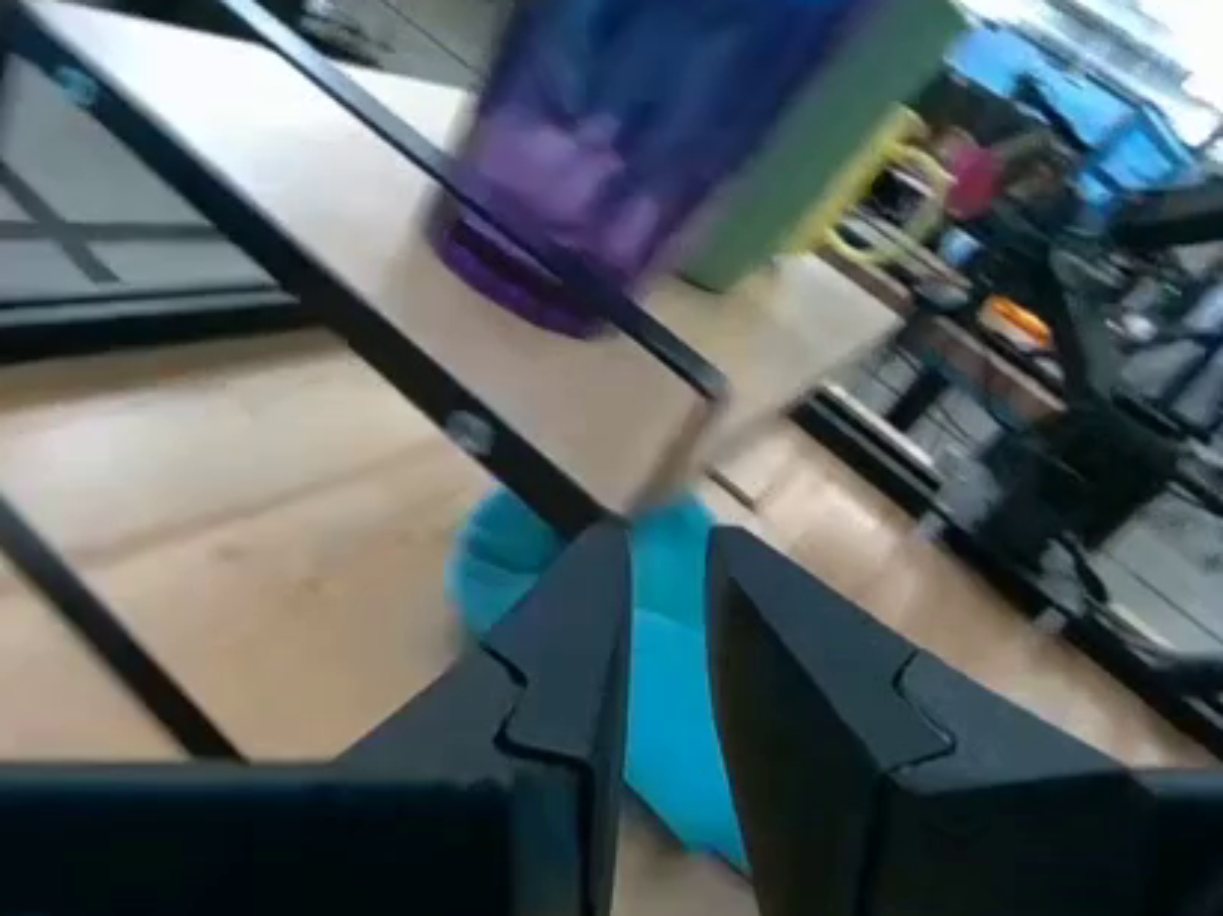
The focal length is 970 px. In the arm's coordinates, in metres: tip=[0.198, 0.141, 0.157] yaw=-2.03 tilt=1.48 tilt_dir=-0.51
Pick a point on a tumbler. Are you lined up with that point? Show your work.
Tumbler: pixel (647, 69)
Where the gripper would land if lowered straight down: below the image
Error right in the image ≈ -0.019 m
Error up in the image ≈ 0.146 m
Image right, in the arm's axes = (cos(yaw), sin(yaw)) = (cos(-2.03), sin(-2.03)) = (-0.443, -0.896)
Image up, in the arm's axes = (-sin(yaw), cos(yaw)) = (0.896, -0.443)
Move = error right × image right + error up × image up = -0.019 × (-0.443, -0.896) + 0.146 × (0.896, -0.443) = (0.139, -0.048) m
New position = tip + move = (0.198, 0.141) + (0.139, -0.048) = (0.337, 0.093) m
Length of the move = √(0.139² + (-0.048)²) = 0.147 m
Lined up (within 0.02 m)? 0.147 ≥ 0.02, so no
